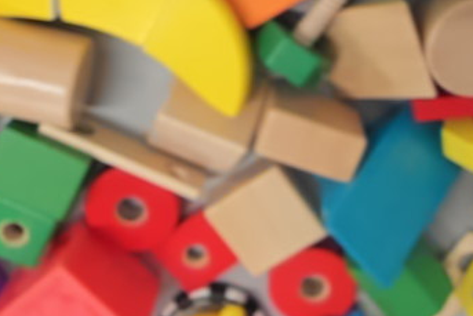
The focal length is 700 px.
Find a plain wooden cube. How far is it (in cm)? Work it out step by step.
Pixel: (312, 133)
Edge pixels: (263, 117), (364, 149)
Size in pixels = √((364 - 263)² + (149 - 117)²) = 106 px
True size ≈ 4.6 cm
Distance = focal length × true size / size in pixels = 700 × 4.6 / 106 = 30.4 cm
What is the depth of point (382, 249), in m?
0.307
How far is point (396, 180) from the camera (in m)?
0.316
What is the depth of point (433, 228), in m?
0.361
